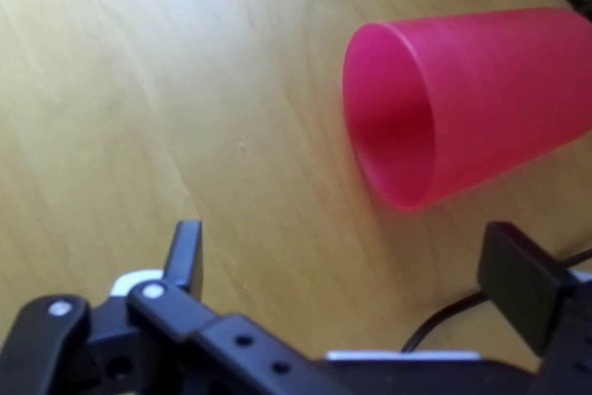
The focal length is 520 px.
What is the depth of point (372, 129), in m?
0.231
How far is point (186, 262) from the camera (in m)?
0.129
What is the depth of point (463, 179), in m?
0.189
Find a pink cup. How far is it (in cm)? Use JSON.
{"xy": [477, 89], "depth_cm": 17.6}
